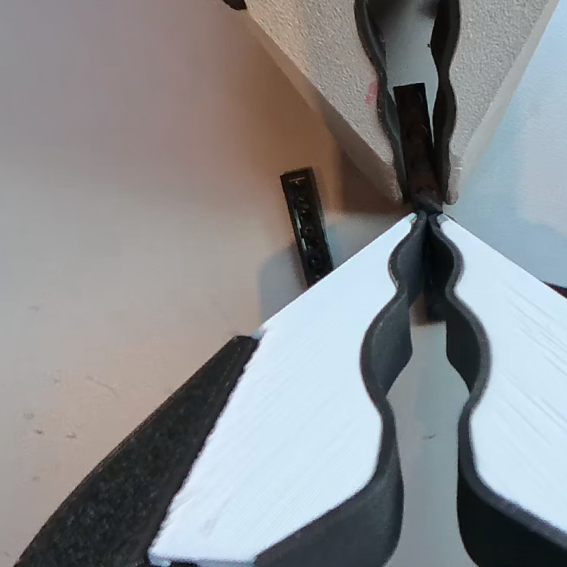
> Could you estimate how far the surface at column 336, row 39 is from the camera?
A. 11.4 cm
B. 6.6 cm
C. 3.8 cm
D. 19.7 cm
A. 11.4 cm
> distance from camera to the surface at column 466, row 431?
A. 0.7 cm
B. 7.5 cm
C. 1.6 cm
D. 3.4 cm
B. 7.5 cm
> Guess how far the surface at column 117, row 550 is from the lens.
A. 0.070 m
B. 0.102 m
A. 0.070 m
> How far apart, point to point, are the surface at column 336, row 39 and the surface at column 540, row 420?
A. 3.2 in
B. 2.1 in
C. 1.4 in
A. 3.2 in
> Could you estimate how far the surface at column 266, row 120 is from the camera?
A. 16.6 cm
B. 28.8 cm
A. 16.6 cm
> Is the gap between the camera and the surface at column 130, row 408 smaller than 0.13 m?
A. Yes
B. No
B. No
